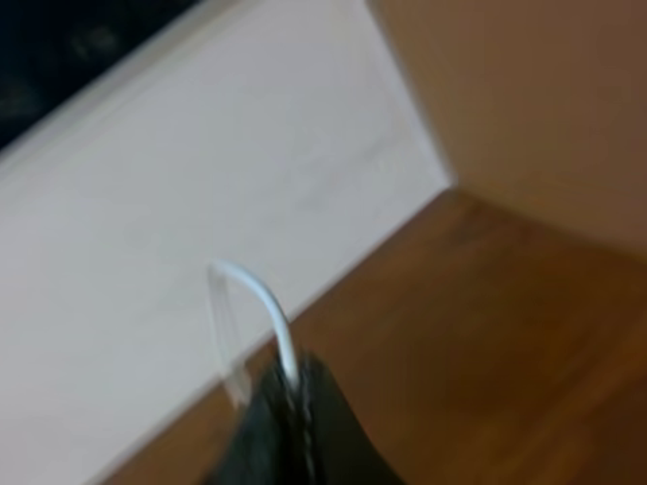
Would you say the spot at column 522, row 392 sits under 0.2 metres away from the camera? Write 1 for yes and 0 for no.
Answer:
0
Would you say the spot at column 23, row 96 sits under 0.4 metres away from the camera? Write 1 for yes and 0 for no.
Answer:
0
Would you say the spot at column 16, row 303 sits under 0.2 metres away from the camera? Write 1 for yes and 0 for no.
Answer:
0
Would you say the spot at column 3, row 446 sits under 1 metre away from the camera? Write 1 for yes and 0 for no.
Answer:
1
Would you say the spot at column 628, row 189 sits under 0.67 metres away from the camera? Write 1 for yes and 0 for no.
Answer:
1
